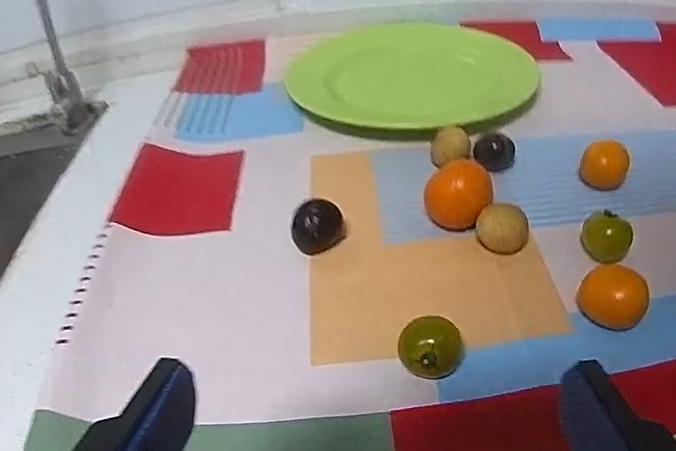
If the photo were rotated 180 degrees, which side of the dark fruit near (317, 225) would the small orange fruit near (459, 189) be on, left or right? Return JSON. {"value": "left"}
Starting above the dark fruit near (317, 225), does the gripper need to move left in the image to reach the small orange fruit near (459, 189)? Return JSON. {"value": "no"}
